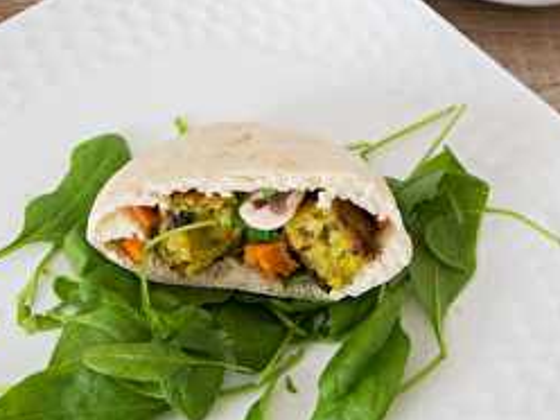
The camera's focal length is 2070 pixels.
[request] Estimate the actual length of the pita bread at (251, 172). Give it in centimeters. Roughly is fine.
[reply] About 12 cm
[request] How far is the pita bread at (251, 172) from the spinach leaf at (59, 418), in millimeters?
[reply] About 120 mm
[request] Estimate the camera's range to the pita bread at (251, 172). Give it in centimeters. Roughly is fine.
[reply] About 80 cm
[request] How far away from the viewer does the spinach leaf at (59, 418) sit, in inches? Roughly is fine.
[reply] About 30 in
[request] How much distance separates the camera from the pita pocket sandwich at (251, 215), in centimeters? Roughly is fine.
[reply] About 82 cm
